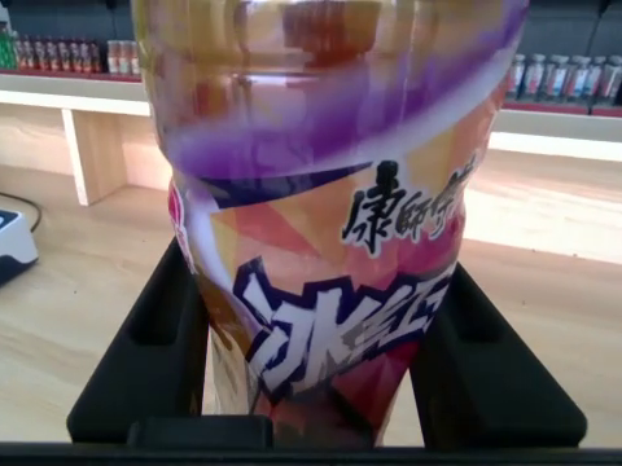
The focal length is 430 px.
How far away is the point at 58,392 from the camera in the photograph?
32.8cm

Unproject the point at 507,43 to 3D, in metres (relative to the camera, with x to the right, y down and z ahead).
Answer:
(0.026, -0.025, 0.058)

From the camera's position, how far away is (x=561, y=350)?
43.8 cm

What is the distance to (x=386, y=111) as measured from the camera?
0.056 meters

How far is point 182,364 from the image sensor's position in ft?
0.242

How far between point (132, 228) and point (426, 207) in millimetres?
595

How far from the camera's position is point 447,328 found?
84 mm

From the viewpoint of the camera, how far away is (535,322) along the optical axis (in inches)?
18.59

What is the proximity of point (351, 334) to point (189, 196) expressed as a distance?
0.037m

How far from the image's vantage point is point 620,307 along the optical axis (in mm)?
514

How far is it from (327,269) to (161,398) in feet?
0.112

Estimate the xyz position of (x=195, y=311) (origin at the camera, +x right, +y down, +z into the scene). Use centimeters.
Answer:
(-2.4, 1.6, 8.6)

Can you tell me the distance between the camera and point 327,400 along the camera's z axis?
8.5cm

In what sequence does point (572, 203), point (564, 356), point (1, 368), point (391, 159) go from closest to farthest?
point (391, 159)
point (1, 368)
point (564, 356)
point (572, 203)

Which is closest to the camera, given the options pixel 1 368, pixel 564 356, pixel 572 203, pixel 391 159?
pixel 391 159

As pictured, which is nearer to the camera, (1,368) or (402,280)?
(402,280)

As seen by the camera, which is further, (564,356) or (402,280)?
(564,356)

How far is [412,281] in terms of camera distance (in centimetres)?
7.3

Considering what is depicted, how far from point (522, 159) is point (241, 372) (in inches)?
22.47

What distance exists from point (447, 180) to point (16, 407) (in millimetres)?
383

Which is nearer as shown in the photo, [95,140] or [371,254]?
[371,254]

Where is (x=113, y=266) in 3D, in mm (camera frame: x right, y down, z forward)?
(-245, 41, 502)

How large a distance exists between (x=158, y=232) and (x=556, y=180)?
53.5 centimetres
